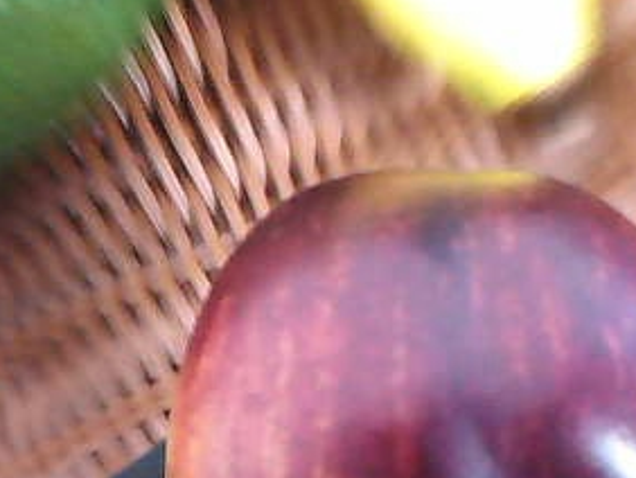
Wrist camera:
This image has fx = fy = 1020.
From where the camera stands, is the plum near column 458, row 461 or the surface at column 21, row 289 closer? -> the plum near column 458, row 461
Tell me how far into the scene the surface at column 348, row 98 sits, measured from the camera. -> roughly 7.6 inches
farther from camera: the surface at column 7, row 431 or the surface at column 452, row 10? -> the surface at column 7, row 431
